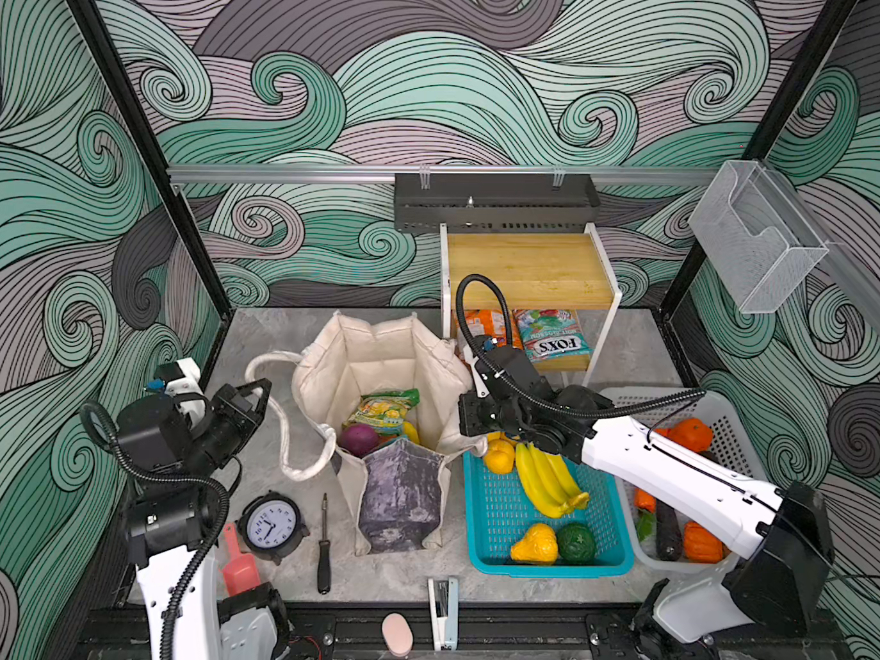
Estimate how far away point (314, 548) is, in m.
0.844
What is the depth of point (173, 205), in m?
1.002
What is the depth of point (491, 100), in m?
0.873
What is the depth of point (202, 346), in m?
1.167
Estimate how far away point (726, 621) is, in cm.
53.7
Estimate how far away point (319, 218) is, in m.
1.077
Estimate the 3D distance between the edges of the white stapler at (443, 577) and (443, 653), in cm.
10.8
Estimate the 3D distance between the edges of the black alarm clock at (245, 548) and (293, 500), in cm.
10.9
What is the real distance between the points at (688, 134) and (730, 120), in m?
0.073
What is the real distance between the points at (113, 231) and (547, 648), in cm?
103.9
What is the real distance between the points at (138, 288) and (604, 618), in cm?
102.9
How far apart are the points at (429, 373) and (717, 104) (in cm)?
74.7
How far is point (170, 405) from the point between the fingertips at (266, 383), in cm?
19.6
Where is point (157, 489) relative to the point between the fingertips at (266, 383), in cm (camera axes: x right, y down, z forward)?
-5.3, 10.0, -19.1
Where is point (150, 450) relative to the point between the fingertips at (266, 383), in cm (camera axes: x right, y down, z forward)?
-4.6, 5.2, -21.5
